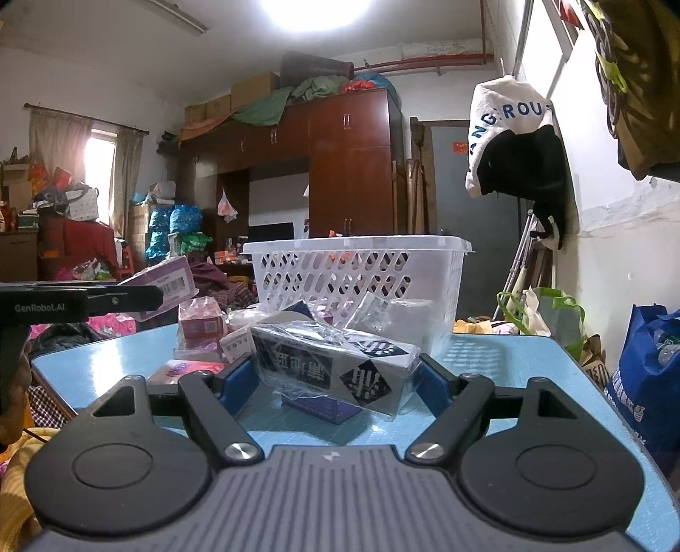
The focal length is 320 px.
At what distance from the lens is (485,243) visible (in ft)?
8.28

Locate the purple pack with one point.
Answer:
(164, 284)

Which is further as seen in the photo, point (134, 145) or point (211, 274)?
point (134, 145)

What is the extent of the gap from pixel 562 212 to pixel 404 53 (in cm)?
260.5

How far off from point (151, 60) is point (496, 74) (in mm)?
3784

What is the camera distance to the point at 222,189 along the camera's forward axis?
10.647 ft

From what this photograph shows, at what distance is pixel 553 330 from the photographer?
67.4 centimetres

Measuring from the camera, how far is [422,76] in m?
2.72

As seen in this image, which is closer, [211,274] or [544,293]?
[544,293]

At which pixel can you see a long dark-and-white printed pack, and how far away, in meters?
(336, 363), 0.113 meters

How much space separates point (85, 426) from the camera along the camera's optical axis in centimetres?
4.9

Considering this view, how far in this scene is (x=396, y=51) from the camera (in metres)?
2.66

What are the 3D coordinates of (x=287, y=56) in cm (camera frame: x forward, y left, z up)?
(267.0, 52.9, 237.2)

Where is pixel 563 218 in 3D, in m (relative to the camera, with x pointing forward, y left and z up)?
(1.132, -1.009, 0.285)

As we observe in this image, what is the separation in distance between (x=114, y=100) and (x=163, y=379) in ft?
14.13

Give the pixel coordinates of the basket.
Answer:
[357, 271]

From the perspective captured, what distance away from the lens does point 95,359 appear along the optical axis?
29.3cm

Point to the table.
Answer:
(501, 365)

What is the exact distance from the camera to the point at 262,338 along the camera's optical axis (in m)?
0.12

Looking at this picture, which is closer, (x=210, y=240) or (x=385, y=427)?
(x=385, y=427)

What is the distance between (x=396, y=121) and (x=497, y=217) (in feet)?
4.10
